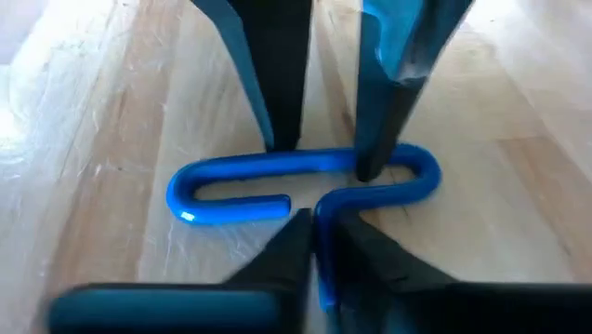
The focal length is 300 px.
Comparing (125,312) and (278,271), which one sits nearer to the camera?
(125,312)

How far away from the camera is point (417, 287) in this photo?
0.179ft

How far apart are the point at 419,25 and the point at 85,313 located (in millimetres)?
82

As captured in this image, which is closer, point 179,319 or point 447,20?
point 179,319

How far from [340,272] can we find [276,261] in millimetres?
31

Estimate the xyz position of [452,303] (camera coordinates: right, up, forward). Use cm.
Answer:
(2.1, -1.8, 4.0)

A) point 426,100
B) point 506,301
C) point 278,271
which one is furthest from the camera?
point 426,100

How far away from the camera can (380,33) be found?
0.077m

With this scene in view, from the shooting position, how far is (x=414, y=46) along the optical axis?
0.242ft

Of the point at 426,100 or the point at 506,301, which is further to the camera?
the point at 426,100

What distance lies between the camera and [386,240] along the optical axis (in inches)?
3.05

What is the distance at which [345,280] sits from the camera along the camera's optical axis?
8.7cm

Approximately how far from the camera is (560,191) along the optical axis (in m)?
0.108

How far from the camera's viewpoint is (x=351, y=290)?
8.2 cm

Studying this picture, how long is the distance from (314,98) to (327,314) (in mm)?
87

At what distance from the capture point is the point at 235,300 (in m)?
0.035

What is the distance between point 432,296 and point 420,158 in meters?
0.081

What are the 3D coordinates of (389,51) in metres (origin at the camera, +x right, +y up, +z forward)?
(0.024, 0.030, 0.077)

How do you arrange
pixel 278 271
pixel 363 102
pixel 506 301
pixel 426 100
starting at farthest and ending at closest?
pixel 426 100
pixel 363 102
pixel 278 271
pixel 506 301

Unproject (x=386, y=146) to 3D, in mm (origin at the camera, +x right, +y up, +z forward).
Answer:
(30, 7, 99)

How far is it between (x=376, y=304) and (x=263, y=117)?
64 mm

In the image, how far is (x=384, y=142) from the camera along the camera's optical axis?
9.6 cm
